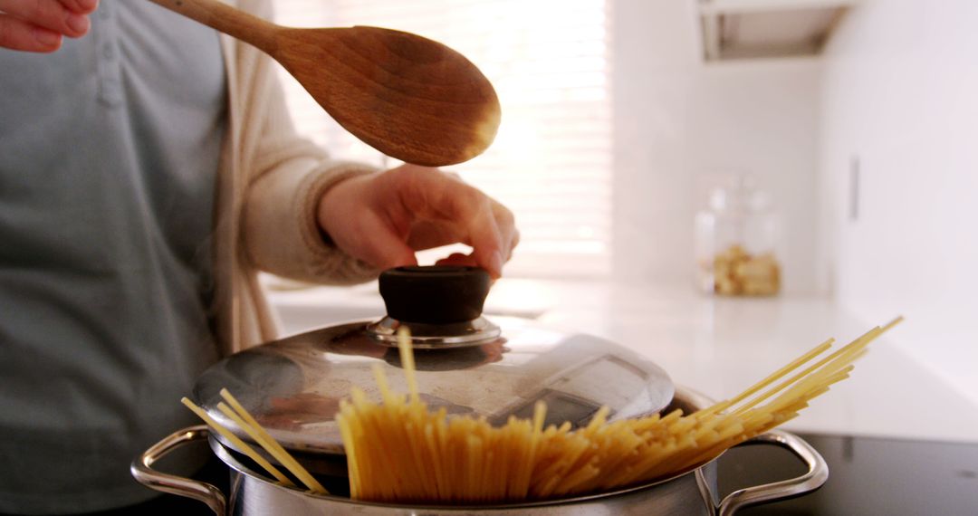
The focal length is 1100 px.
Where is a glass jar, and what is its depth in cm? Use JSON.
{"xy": [737, 241], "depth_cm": 173.8}
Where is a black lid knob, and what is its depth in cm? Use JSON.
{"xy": [435, 293], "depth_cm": 57.0}
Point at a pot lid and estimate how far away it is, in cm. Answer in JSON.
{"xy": [443, 367], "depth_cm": 54.7}
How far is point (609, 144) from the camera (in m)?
1.888
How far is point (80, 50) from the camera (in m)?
0.780
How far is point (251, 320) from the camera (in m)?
0.950
